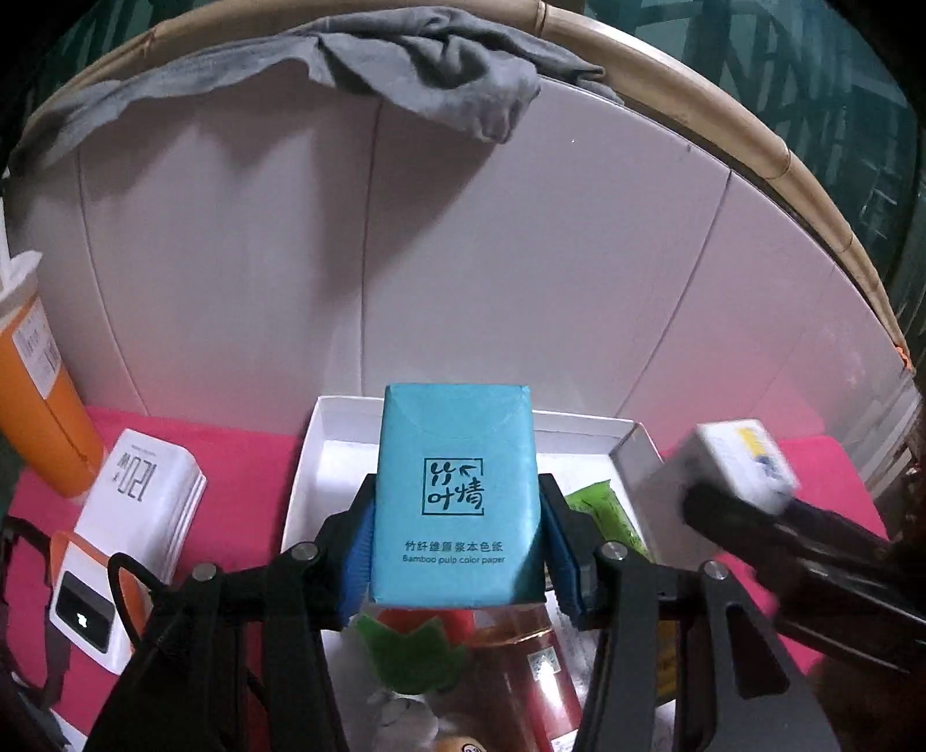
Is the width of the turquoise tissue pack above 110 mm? No
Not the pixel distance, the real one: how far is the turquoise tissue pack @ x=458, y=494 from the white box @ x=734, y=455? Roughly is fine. 117 mm
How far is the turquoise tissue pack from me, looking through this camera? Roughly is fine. 100 mm
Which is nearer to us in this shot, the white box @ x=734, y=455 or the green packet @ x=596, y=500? The white box
